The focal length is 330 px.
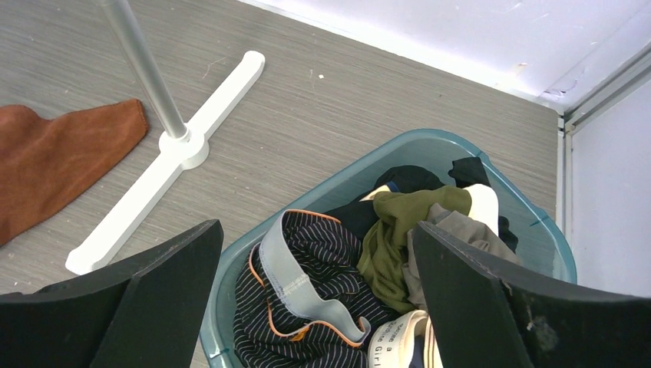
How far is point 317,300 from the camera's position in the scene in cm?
27.6

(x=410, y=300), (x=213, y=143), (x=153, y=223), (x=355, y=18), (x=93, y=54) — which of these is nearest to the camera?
(x=410, y=300)

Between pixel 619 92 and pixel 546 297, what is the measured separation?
2.080 feet

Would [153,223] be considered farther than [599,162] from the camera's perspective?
No

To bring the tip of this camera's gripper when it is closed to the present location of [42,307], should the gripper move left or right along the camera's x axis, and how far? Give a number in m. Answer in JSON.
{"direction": "left", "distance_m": 0.043}

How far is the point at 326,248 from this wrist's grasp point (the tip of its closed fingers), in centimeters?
16.6

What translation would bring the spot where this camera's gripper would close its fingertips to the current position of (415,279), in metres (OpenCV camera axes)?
(0.086, 0.063, 0.143)

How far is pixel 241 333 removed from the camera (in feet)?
0.944

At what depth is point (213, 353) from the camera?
279 mm

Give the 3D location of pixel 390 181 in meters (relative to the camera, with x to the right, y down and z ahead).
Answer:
(0.077, -0.008, 0.370)

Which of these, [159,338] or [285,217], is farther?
[285,217]

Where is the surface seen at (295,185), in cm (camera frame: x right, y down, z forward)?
(-3.4, -0.3, 44.5)

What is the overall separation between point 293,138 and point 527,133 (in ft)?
1.242

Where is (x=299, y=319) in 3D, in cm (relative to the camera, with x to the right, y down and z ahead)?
(-1.9, 11.3, 28.6)

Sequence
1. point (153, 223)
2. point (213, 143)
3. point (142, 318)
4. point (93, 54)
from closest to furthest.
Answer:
1. point (142, 318)
2. point (153, 223)
3. point (213, 143)
4. point (93, 54)

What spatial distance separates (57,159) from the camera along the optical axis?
1.316 feet

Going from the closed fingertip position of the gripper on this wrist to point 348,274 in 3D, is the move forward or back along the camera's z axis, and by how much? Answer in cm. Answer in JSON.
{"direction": "forward", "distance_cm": 15.3}

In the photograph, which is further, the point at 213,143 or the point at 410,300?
the point at 213,143

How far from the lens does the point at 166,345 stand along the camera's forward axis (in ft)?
0.321

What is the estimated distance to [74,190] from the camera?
1.311 feet

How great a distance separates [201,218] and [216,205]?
24 mm

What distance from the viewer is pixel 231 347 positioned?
0.949 feet

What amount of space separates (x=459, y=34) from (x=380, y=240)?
1.366ft

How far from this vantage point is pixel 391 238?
317 millimetres

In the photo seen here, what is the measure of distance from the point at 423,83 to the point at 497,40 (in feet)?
0.439

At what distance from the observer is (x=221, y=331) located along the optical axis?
0.292 meters

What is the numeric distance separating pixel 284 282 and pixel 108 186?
0.283 m
